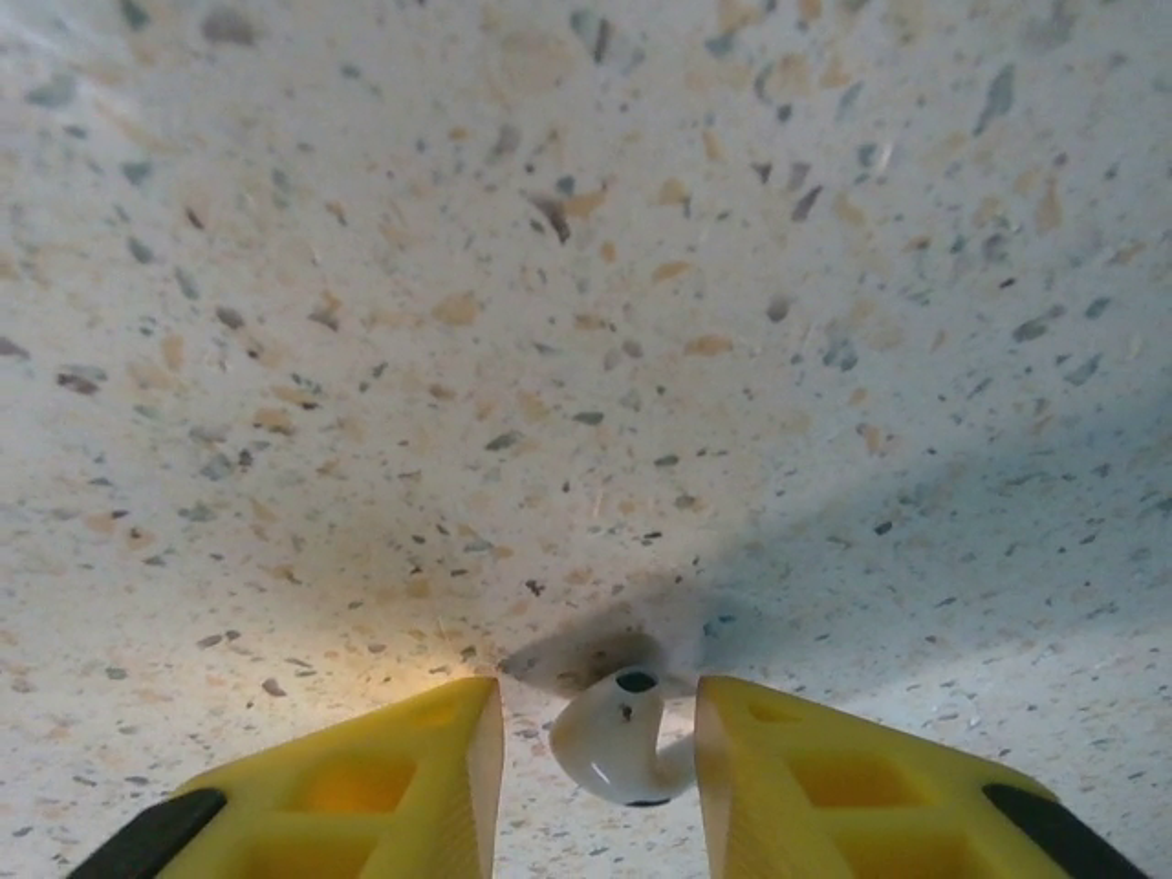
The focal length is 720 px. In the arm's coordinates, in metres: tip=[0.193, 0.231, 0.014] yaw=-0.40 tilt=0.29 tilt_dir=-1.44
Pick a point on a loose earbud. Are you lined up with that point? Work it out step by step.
Loose earbud: at (621, 735)
Spot straight below the gripper: (599, 713)
Error right in the picture ≈ 0.001 m
Error up in the picture ≈ 0.002 m
Picture right, in the arm's axes = (cos(yaw), sin(yaw)) = (cos(-0.40), sin(-0.40)) = (0.921, -0.389)
Picture up, in the arm's axes = (-sin(yaw), cos(yaw)) = (0.389, 0.921)
Move = error right × picture right + error up × picture up = 0.001 × (0.921, -0.389) + 0.002 × (0.389, 0.921) = (0.002, 0.001) m
New position = tip + move = (0.193, 0.231) + (0.002, 0.001) = (0.195, 0.232) m
Length of the move = √(0.002² + 0.001²) = 0.002 m
Lined up (within 0.02 m)? 0.002 < 0.02, so yes
